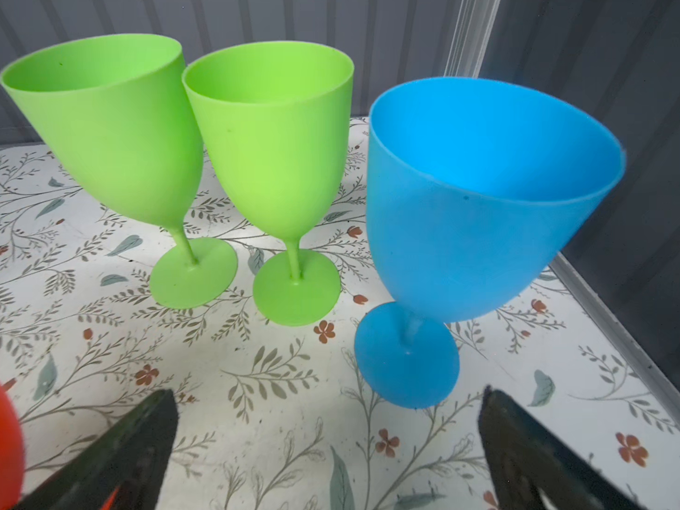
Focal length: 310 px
So how far away from us is the stem at (179, 235) in this picture? Give it in metres. Just the number.
0.241
How far must I translate sideways so my jaws align with the stem at (179, 235)? Give it in metres. Just the number. Count right as positive.
-0.119
